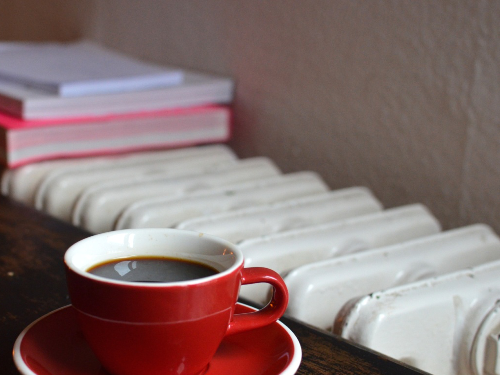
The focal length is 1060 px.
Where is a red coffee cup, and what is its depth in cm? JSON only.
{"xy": [162, 309], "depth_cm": 50.0}
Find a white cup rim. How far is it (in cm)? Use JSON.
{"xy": [145, 234], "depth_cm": 54.5}
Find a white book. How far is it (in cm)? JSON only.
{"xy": [58, 104], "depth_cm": 90.8}
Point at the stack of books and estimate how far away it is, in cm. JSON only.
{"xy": [61, 100], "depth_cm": 90.8}
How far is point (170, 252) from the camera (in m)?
0.541
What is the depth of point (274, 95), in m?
0.975
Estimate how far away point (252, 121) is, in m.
1.015
